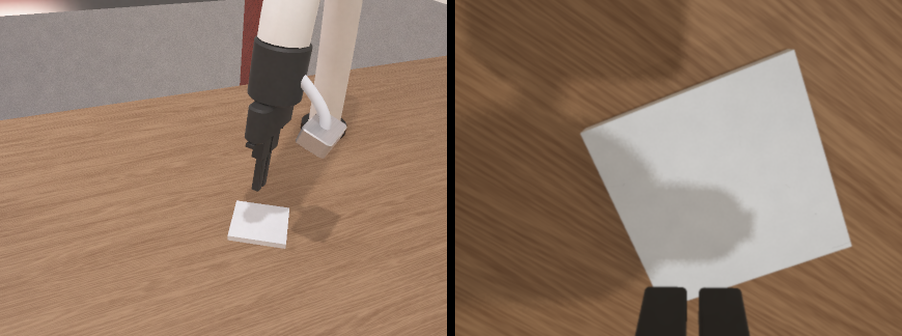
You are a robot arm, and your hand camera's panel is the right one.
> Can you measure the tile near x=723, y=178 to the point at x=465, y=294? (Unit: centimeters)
About 12.5 centimeters, straight-line.
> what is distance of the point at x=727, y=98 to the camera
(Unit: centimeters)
Roughly 14.6 centimeters from the viewpoint.
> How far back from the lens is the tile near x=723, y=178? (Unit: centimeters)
Estimated at 15.5 centimeters.
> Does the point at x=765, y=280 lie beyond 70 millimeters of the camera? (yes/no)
yes
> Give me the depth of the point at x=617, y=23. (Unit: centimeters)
Estimated at 14.6 centimeters.
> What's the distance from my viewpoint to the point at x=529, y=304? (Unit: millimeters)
Estimated at 184 millimeters.
